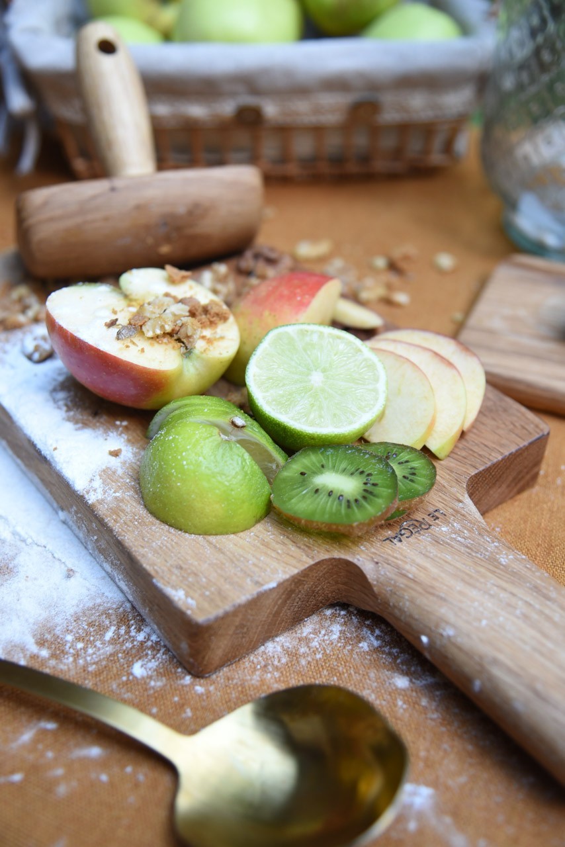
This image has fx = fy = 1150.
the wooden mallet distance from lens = 0.525 m.
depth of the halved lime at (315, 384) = 0.436 m.
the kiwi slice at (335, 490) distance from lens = 0.405 m.
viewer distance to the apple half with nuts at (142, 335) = 0.449 m.
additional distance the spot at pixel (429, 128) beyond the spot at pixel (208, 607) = 0.285 m.
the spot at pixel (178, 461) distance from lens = 0.403 m.
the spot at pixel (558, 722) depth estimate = 0.360 m.
